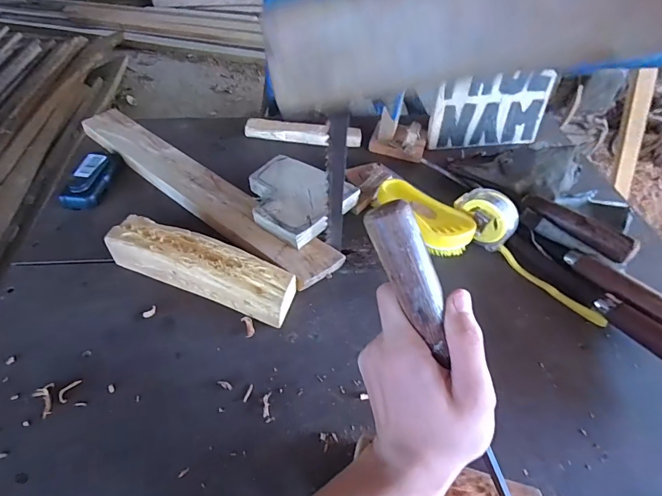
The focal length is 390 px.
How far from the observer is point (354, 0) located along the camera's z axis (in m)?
0.16

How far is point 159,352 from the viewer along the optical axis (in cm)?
35.9

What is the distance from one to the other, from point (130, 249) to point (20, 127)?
1346 millimetres

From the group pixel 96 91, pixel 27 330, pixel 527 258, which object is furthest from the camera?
pixel 96 91

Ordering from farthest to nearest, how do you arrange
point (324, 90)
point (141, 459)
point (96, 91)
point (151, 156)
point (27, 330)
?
1. point (96, 91)
2. point (151, 156)
3. point (27, 330)
4. point (141, 459)
5. point (324, 90)

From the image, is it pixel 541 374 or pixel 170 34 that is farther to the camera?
pixel 170 34

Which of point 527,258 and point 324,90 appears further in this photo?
point 527,258

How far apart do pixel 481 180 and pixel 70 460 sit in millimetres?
547

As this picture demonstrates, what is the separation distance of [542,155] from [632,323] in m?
0.23

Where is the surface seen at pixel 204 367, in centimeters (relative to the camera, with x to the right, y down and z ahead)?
(-12.0, 11.3, 35.5)

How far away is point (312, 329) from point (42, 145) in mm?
1444

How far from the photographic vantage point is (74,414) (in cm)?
31.5

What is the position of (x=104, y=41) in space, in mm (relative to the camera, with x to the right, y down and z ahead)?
(-1107, -1007, 1796)

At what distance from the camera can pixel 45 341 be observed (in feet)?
1.18

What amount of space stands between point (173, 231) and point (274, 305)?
0.478 feet

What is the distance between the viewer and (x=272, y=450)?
31.6cm

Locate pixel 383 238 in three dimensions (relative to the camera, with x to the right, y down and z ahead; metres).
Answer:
(0.031, -0.006, 0.238)

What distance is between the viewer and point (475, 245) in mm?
483

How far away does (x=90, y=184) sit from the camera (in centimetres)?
48.6

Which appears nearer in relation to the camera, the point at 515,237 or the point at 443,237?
the point at 443,237

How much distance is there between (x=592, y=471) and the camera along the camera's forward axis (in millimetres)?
332

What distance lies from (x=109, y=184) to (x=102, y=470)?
36.0 centimetres

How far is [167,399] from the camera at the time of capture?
0.33 metres
